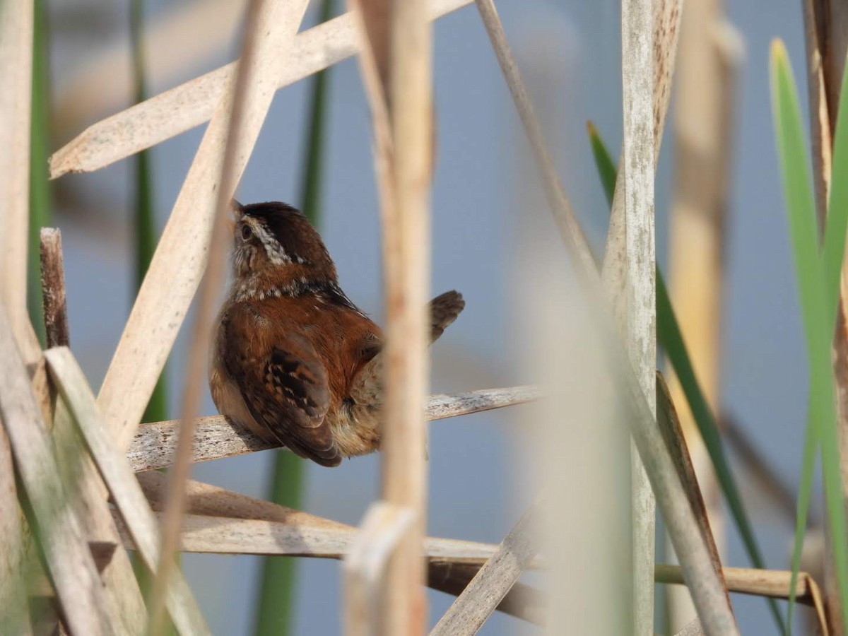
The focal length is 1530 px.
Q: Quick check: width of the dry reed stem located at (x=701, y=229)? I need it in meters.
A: 0.014 m
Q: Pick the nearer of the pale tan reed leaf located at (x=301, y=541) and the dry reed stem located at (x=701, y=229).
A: The pale tan reed leaf
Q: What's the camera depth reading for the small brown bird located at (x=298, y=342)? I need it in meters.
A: 0.361 m
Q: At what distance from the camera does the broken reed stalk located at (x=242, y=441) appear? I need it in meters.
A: 0.331 m
